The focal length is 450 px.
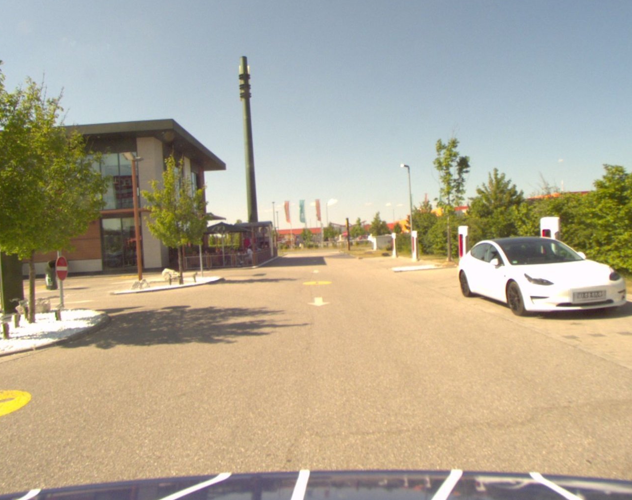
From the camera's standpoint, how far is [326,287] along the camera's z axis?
15.5 meters

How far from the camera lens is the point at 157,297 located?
14.7 metres

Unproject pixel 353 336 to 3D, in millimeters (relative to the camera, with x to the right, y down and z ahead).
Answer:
(619, 1464, 7723)

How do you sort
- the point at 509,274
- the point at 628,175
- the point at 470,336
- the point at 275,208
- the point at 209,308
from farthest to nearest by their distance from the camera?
the point at 275,208 → the point at 628,175 → the point at 209,308 → the point at 509,274 → the point at 470,336

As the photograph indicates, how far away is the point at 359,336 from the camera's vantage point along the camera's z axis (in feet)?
25.3

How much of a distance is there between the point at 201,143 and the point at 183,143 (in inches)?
124

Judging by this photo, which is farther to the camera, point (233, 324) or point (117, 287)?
point (117, 287)

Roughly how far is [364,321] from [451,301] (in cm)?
342

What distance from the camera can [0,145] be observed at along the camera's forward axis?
6982 millimetres

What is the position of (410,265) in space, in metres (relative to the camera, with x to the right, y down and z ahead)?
(4.95, 0.85, 24.18)

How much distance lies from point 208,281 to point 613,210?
14.9 metres

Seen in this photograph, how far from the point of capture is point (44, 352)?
23.0ft

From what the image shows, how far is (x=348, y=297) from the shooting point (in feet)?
41.4

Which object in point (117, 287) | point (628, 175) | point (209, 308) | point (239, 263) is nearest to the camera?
point (209, 308)

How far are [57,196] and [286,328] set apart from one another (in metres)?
6.14

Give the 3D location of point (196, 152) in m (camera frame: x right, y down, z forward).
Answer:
(-9.20, -7.42, 33.93)

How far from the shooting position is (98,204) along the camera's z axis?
1019 cm

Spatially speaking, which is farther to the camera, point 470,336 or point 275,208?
point 275,208

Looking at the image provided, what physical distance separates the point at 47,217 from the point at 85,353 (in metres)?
3.21

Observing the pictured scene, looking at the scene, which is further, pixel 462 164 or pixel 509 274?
pixel 462 164

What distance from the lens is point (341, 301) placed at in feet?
38.7

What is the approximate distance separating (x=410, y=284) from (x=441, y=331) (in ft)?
25.9

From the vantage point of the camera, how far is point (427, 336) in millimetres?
7551
